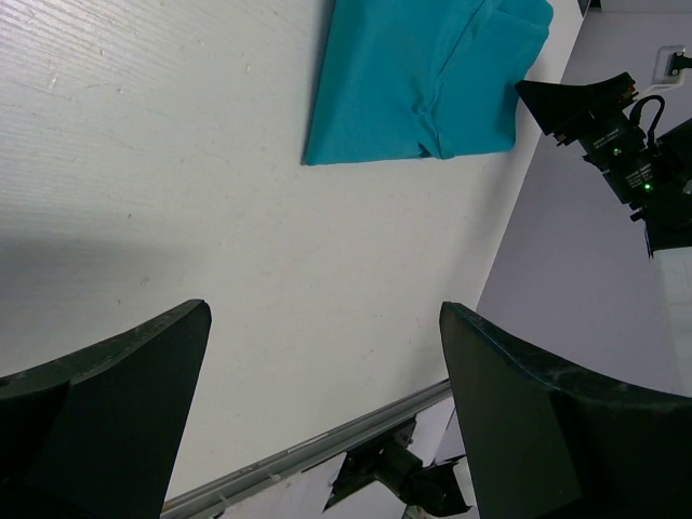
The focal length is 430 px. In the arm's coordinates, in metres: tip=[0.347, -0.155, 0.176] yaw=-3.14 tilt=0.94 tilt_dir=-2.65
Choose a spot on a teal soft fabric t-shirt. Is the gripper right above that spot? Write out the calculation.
Teal soft fabric t-shirt: pixel (418, 78)
Going straight down, the gripper lands at: (115, 207)
Error right in the picture ≈ 0.279 m
Error up in the picture ≈ 0.052 m
Picture right, in the arm's axes = (cos(yaw), sin(yaw)) = (cos(-3.14), sin(-3.14)) = (-1.000, -0.002)
Picture up, in the arm's axes = (-sin(yaw), cos(yaw)) = (0.002, -1.000)
Move = error right * picture right + error up * picture up = 0.279 * (-1.000, -0.002) + 0.052 * (0.002, -1.000) = (-0.279, -0.053) m
Target = tip + move = (0.347, -0.155) + (-0.279, -0.053) = (0.068, -0.208) m
Distance to move = sqrt((-0.279)^2 + (-0.053)^2) = 0.284 m
Lined up (within 0.02 m)? 0.284 >= 0.02, so no
